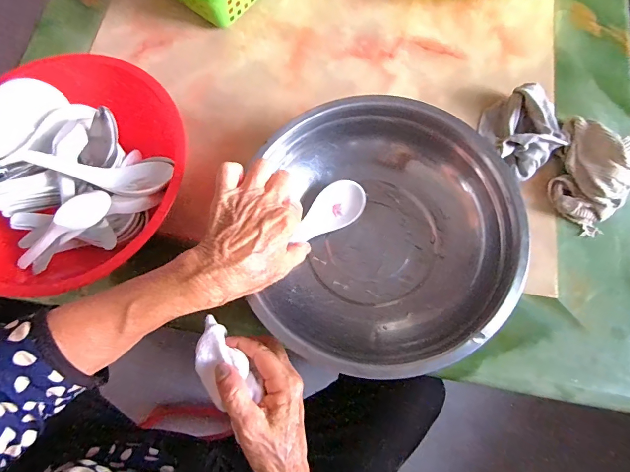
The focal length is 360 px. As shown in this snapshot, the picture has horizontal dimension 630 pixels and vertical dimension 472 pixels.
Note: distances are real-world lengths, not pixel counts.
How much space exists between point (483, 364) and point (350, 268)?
16.1cm

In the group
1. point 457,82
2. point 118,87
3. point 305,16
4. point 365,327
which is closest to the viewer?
point 365,327

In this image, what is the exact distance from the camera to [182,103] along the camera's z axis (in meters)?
0.456

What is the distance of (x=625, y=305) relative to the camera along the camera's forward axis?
14.35 inches

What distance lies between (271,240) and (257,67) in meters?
0.293

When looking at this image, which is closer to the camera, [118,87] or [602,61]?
[118,87]

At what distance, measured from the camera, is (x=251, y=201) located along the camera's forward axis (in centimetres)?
30.1

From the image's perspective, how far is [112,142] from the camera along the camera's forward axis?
1.180ft

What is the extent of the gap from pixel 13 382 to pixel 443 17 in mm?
582

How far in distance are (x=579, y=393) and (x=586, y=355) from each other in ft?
0.119

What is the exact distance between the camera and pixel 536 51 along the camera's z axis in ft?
1.497

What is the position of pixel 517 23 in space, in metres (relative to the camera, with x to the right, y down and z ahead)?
(0.262, -0.275, 0.470)

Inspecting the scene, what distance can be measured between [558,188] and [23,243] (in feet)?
1.814

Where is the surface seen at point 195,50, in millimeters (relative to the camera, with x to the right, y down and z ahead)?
(-160, -249, 487)

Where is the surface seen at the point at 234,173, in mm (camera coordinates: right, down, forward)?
(-68, -53, 310)

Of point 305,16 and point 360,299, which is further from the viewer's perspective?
point 305,16

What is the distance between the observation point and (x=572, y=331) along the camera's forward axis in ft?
1.186

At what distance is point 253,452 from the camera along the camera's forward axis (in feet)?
0.930

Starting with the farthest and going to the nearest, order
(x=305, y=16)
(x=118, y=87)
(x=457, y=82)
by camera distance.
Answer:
1. (x=305, y=16)
2. (x=457, y=82)
3. (x=118, y=87)

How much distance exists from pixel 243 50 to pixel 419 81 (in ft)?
0.776

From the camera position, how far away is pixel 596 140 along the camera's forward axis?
383 millimetres

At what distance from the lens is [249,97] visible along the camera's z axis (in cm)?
46.0

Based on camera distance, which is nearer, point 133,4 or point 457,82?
point 457,82
